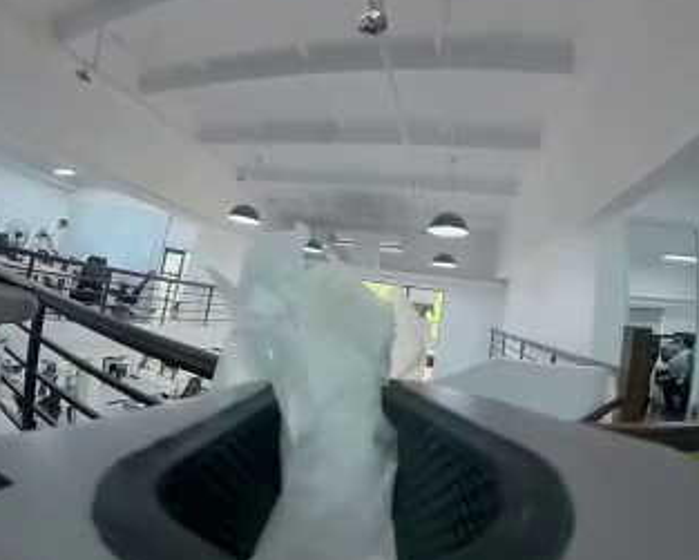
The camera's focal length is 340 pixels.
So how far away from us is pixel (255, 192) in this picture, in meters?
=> The depth is 6.292 m.
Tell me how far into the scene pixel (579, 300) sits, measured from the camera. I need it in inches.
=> About 120.9 in.
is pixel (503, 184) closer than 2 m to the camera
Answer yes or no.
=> No
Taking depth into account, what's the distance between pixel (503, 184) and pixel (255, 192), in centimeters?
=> Best guess: 456.5 cm.
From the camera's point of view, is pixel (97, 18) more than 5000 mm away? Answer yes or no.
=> No
